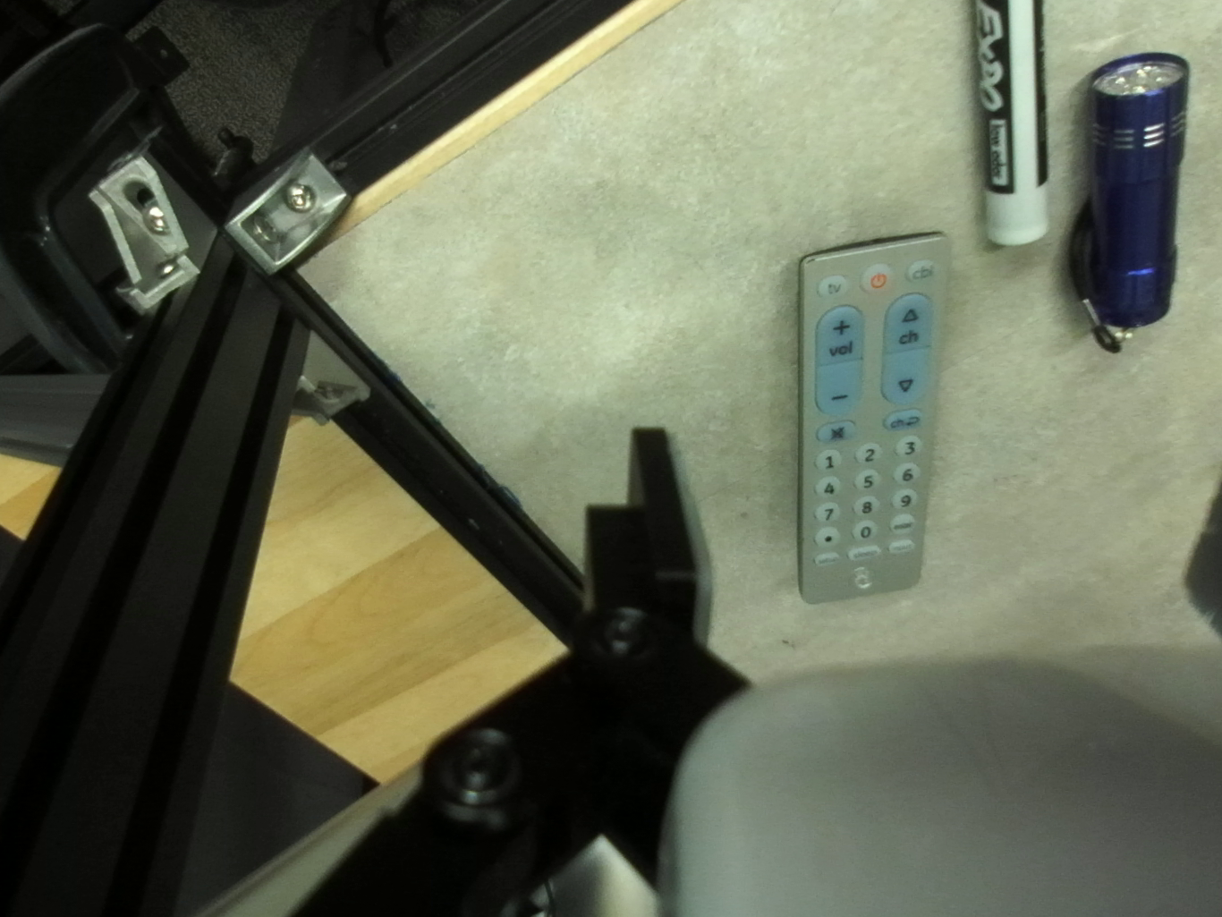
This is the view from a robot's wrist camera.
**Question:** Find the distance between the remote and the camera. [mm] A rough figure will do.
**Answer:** 336mm

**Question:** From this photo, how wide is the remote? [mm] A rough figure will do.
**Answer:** 49mm

